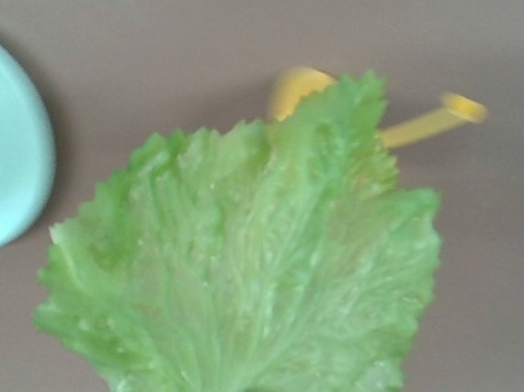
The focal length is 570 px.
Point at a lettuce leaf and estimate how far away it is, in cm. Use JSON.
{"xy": [243, 274], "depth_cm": 12.3}
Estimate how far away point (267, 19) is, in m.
0.401
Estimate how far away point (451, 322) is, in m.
0.493
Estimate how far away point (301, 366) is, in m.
0.130
